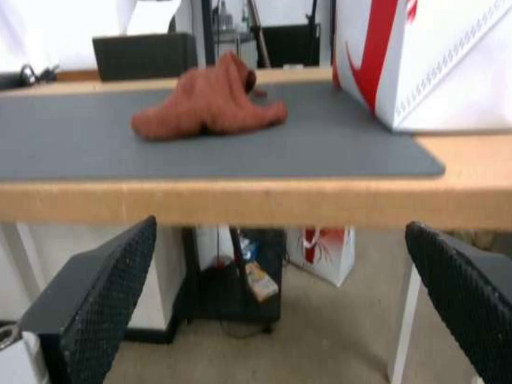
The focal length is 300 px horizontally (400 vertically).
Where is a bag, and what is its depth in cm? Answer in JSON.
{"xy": [321, 250], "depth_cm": 144.4}
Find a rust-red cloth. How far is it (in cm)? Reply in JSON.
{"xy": [208, 100], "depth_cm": 29.3}
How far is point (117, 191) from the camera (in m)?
0.218
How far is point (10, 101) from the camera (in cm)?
58.7
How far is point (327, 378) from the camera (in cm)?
106.3
